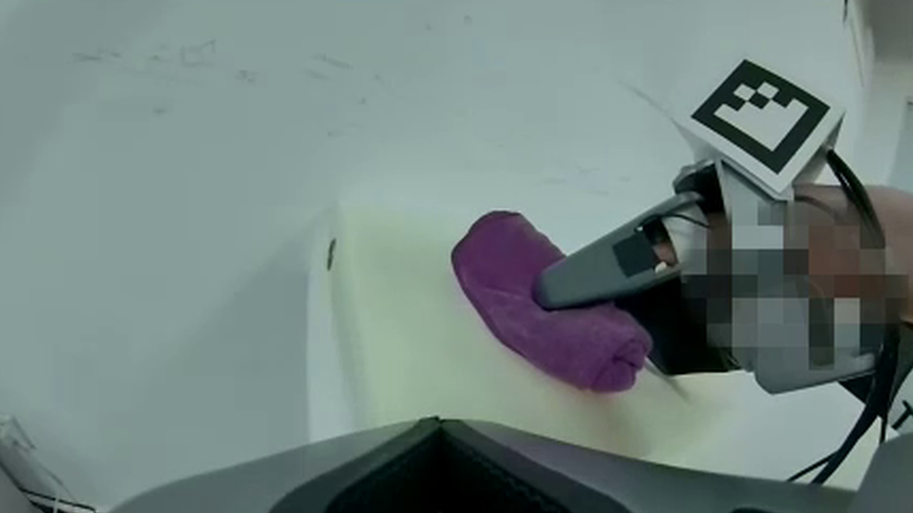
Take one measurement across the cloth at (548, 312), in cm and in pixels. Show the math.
Real span ≈ 14.3 cm
Edges: (467, 237), (629, 388)
Span in pixels = √((629 − 467)² + (388 − 237)²) = 221 px
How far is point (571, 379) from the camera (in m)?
0.17
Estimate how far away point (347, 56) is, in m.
0.28
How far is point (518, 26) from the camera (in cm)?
31.8
